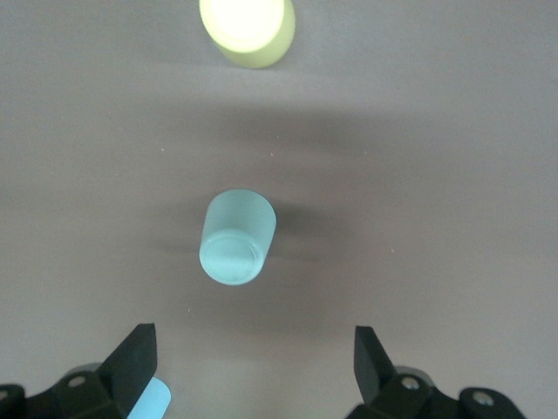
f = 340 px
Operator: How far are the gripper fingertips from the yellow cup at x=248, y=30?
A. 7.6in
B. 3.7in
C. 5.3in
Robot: A
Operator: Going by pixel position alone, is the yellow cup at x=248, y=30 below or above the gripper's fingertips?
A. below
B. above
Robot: B
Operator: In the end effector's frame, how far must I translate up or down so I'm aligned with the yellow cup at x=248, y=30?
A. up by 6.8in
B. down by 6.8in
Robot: A
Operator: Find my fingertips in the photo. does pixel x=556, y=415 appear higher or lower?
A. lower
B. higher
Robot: A
